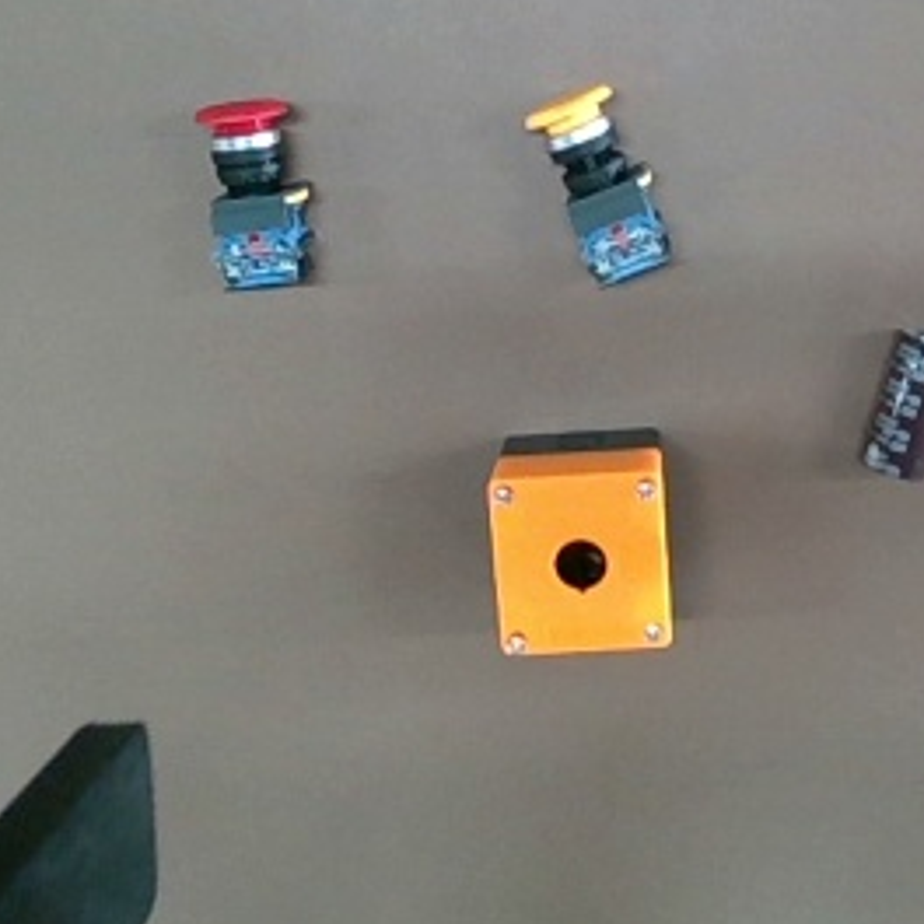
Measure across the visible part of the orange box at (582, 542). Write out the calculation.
True size ≈ 7.3 cm
Edge pixels: (490, 548), (665, 537)
Apparent size = √((665 - 490)² + (548 - 537)²) = 175 px
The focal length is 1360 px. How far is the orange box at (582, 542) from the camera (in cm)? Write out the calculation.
Distance from the camera = focal length × true size / apparent size = 1360 × 7.3 / 175 = 56.7 cm
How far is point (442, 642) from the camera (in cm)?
63.6
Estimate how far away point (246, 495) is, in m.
0.62
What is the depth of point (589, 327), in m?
0.61
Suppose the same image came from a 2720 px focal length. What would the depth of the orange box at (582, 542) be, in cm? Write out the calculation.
Distance from the camera = focal length × true size / apparent size = 2720 × 7.3 / 175 = 113.5 cm
